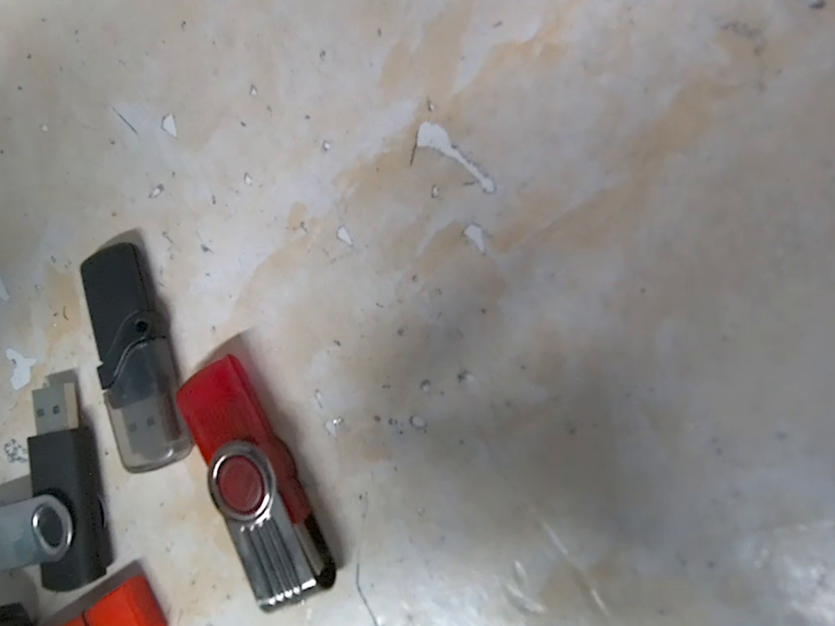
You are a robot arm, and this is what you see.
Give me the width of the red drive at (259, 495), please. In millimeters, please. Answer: 21 mm.
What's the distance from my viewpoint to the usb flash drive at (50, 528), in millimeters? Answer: 160 mm.
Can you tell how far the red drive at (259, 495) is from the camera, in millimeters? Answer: 132 mm.
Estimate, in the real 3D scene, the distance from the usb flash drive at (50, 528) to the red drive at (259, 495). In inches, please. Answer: 2.7 in.
